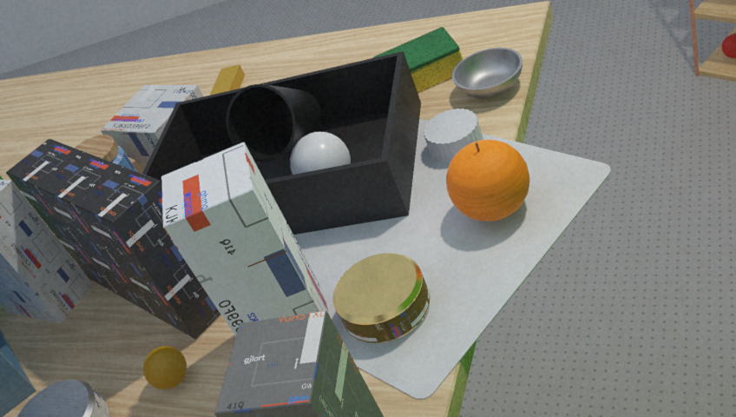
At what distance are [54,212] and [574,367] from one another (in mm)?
1182

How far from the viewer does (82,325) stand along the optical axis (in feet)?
2.940

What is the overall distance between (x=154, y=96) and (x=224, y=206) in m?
0.533

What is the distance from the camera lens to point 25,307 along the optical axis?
0.919 m

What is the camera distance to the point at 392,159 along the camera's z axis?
0.828 meters

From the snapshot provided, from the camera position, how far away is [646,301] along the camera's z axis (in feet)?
5.768

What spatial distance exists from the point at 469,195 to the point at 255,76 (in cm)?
52.5

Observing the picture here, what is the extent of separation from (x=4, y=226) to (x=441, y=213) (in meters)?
0.446

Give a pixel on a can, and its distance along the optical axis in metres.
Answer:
(381, 298), 0.728 metres

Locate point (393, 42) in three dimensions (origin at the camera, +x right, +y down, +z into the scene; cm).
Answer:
(3.5, -22.8, 113.3)

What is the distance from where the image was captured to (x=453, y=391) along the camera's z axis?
678mm

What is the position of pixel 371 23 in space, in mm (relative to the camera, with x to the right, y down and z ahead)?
(15, -696, 3094)

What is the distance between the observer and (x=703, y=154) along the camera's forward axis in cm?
202.6

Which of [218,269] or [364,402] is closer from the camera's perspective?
[364,402]

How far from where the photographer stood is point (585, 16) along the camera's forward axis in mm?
2651

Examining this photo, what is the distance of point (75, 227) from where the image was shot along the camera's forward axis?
816 millimetres

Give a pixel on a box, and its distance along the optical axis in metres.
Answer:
(115, 231), 0.730 metres

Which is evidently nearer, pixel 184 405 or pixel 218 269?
pixel 218 269

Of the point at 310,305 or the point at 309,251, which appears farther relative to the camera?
the point at 309,251
